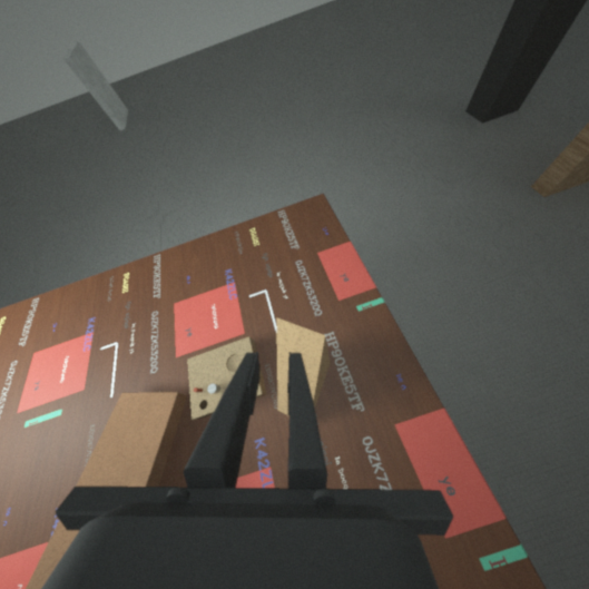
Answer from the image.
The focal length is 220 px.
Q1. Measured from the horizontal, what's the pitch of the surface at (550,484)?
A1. 0 deg

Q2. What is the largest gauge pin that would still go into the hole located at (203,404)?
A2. 0.01 meters

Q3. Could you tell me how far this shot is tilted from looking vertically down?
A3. 27 deg

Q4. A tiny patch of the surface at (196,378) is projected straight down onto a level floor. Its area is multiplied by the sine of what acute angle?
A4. 90 deg

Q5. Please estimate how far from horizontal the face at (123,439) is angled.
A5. 13 deg

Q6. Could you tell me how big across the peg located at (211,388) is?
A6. 0.01 meters

